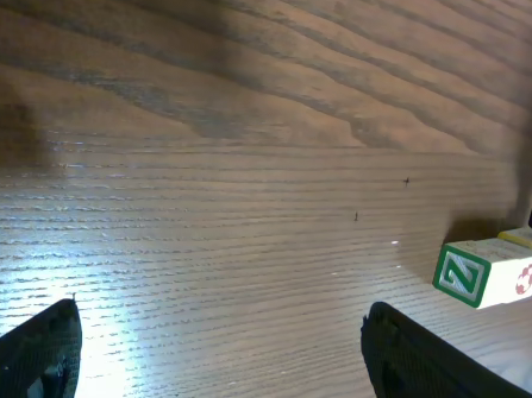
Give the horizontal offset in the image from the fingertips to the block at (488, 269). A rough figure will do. right by 15 cm
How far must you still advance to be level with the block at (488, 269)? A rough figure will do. approx. 10 cm
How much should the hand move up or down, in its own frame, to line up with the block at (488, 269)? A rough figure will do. down by 6 cm
